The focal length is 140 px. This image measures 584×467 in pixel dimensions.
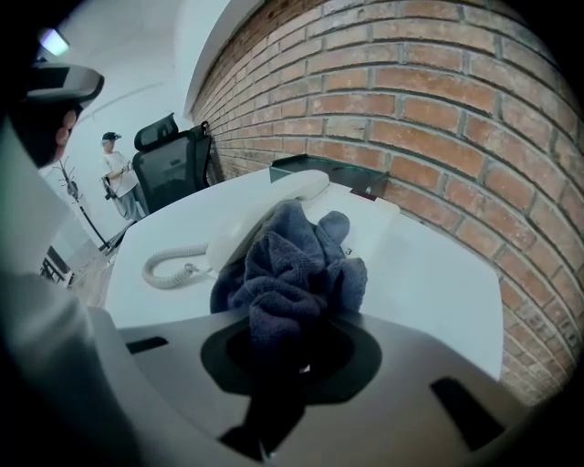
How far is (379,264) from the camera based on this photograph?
0.583 feet

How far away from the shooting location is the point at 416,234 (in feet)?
0.72

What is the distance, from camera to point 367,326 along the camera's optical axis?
61 mm

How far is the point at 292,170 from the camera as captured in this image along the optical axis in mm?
292

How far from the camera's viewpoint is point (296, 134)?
0.39 meters

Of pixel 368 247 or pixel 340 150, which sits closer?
pixel 368 247

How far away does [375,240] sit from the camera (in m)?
0.13

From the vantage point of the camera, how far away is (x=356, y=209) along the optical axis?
16.0 centimetres

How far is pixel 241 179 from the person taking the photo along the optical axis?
48.3cm

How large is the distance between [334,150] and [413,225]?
267 millimetres

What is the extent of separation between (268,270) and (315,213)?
96 millimetres

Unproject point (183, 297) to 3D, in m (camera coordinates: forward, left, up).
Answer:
(0.143, 0.147, -0.086)

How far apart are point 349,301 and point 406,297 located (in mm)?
119

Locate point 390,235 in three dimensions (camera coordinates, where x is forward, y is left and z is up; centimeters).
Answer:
(22.1, -17.1, -0.6)

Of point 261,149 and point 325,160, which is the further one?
point 261,149

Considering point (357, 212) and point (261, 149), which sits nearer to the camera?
point (357, 212)

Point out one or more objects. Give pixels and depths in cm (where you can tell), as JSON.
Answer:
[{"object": "cord", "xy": [154, 271]}, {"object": "cloth", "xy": [293, 265], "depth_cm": 8.4}, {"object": "handset", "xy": [253, 216]}, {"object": "person", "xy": [115, 173]}]

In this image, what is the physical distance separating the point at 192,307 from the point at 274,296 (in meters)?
0.14
